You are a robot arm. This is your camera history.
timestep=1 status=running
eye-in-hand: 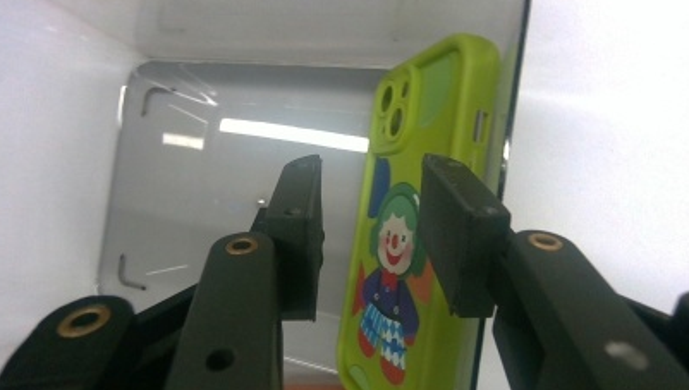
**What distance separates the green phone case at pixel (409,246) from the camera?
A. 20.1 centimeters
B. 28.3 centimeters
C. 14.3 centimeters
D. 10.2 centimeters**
C.

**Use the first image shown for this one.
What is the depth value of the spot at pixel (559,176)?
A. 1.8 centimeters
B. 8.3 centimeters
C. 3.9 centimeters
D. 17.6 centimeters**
D.

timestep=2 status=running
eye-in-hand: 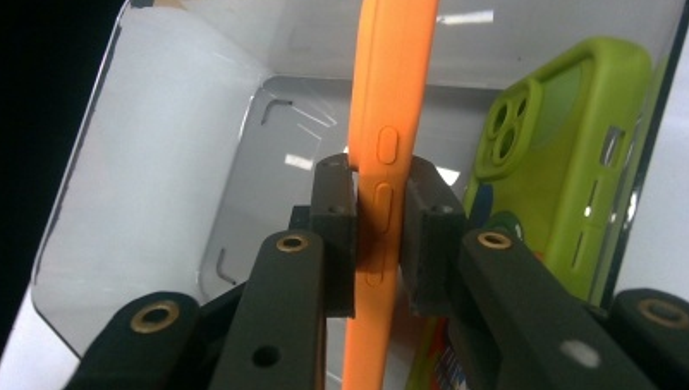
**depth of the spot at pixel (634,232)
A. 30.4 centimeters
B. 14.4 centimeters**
B.

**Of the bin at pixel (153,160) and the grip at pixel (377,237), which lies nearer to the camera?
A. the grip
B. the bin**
A.

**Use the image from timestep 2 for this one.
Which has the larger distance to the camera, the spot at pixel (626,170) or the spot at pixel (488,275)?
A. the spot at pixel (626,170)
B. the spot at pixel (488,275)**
A.

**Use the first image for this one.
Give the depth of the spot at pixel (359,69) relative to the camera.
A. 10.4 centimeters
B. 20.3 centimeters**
B.

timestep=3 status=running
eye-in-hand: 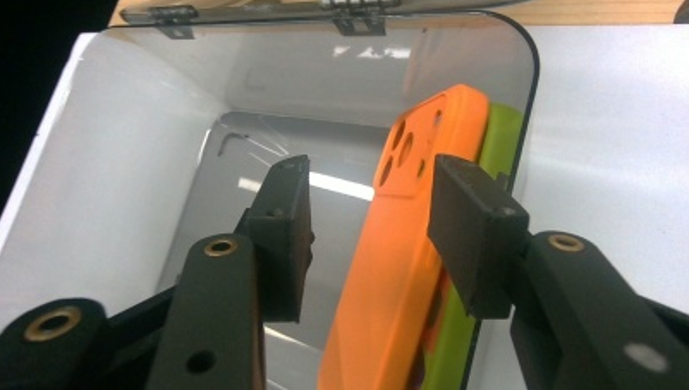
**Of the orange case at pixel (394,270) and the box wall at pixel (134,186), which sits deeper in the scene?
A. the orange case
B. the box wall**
B.

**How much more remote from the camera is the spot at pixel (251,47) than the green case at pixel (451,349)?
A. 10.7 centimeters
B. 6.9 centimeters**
B.

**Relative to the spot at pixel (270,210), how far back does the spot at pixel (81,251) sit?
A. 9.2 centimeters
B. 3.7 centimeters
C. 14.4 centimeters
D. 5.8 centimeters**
C.

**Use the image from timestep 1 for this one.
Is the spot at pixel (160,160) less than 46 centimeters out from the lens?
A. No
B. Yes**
B.

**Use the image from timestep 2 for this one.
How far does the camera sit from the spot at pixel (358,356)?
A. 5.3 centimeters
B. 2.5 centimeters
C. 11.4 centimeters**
C.

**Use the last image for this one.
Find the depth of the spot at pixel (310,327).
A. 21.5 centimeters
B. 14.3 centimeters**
A.

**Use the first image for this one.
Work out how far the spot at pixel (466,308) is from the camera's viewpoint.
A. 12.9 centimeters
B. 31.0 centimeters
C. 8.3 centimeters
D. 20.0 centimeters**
C.

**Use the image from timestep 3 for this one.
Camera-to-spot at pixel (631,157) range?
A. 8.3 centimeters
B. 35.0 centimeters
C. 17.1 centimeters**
C.

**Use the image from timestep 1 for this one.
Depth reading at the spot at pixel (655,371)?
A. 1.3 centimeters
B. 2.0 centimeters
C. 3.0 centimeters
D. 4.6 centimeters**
D.

